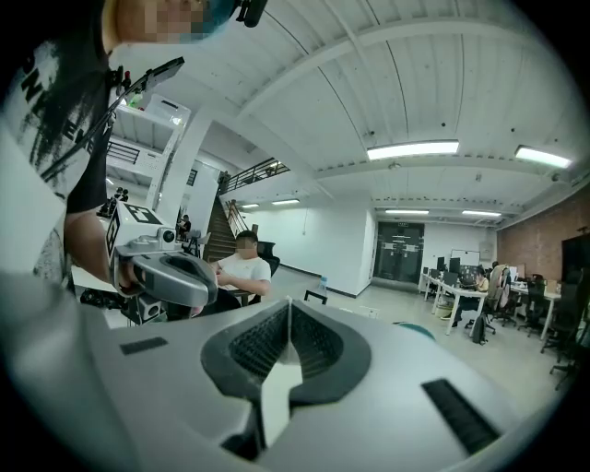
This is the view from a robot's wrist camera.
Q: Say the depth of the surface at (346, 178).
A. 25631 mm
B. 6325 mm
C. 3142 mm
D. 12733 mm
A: C.
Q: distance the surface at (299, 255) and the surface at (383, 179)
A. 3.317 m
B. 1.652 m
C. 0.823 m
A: A.
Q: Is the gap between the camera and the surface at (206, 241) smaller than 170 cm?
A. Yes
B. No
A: B.
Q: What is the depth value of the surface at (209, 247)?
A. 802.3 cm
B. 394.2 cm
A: B.
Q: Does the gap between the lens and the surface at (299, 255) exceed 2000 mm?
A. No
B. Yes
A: B.
